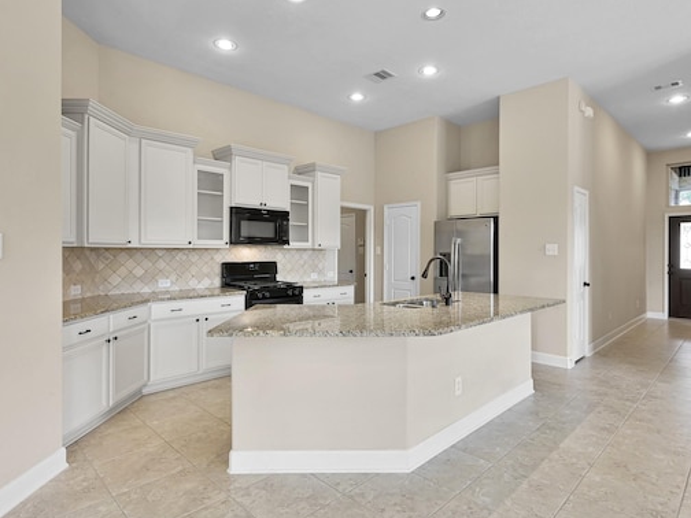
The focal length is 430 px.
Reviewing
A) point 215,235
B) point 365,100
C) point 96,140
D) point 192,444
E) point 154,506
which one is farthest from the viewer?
point 365,100

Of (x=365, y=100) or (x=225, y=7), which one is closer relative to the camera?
(x=225, y=7)

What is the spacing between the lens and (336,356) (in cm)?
239

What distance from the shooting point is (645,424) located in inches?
117

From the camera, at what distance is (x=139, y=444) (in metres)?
2.78

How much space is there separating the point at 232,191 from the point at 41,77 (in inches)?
83.5

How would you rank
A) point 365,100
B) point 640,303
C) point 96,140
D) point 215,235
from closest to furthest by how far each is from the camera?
point 96,140 → point 215,235 → point 365,100 → point 640,303

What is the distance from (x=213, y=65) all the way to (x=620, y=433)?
4586mm

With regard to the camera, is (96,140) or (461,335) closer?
(461,335)

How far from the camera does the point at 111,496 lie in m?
2.20

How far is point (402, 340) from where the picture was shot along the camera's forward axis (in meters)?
2.38

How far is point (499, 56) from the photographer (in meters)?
3.92

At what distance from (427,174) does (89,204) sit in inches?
156

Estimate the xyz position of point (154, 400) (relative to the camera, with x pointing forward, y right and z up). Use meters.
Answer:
(3.54, -1.54, -1.14)

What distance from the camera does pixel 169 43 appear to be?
377 cm

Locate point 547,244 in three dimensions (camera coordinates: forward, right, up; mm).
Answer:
(4518, 2170, 155)

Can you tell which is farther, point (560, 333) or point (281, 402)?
point (560, 333)

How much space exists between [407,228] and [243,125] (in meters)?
2.54

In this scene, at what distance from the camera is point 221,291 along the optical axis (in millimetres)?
4170

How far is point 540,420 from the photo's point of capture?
121 inches

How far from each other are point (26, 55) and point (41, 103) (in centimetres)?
23

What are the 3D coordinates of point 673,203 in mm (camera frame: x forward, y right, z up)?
(7546, 5956, 1008)

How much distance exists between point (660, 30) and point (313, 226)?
12.3 ft
